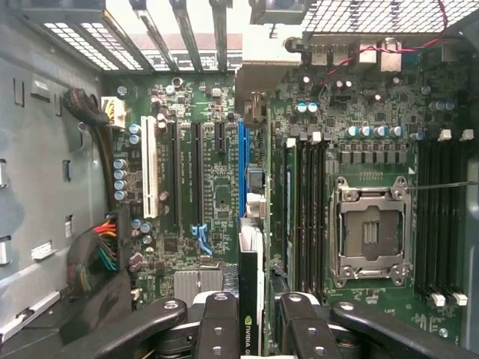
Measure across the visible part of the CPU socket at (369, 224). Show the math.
Physical size ≈ 8.4 cm
Edge pixels: (369, 187), (370, 278)
Apparent size = √((370 - 369)² + (278 - 187)²) = 91 px
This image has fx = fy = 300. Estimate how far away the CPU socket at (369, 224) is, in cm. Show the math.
Depth = focal length · physical size / apparent size = 300 · 8.4 / 91 = 27.7 cm
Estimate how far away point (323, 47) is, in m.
0.24
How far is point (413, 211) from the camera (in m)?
0.27
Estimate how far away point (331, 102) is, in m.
0.26
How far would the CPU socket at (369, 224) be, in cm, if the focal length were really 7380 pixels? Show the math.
Depth = focal length · physical size / apparent size = 7380 · 8.4 / 91 = 681.2 cm
